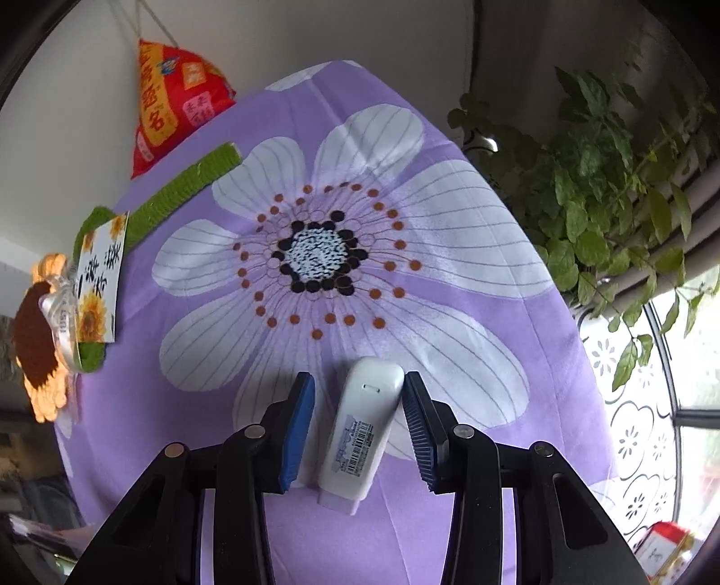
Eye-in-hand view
(1) Work out how far the point at (x=142, y=173) is from the camera's viewpoint. (in cm) A rough figure will do.
Solution: That's 27 centimetres.
(2) Who's farther from the camera here, the point at (x=252, y=137) or the point at (x=195, y=296)?
Solution: My answer is the point at (x=252, y=137).
(3) If I'm looking through this camera, how far away is the point at (x=381, y=491)? (in cm) A rough figure will do.
Solution: 11 centimetres or so.
(4) How far is the point at (x=327, y=204) from where the picture was taken? (in cm) A rough figure will do.
Solution: Its depth is about 15 centimetres.
(5) Work out how far the point at (x=381, y=491) is from the point at (x=142, y=173). (in cm) A rough figure will do.
Solution: Looks like 45 centimetres.
(6) How far away from the viewer does the point at (x=377, y=136) sit? (in cm) A rough figure will do.
Solution: The depth is 16 centimetres.
(7) camera to the point at (x=480, y=362) distance pls
(in cm) A rough figure will do.
Solution: Roughly 12 centimetres.
(8) The point at (x=252, y=137) to the point at (x=327, y=204), how far? (in cm) A rough figure will do.
Solution: Straight line: 11 centimetres.
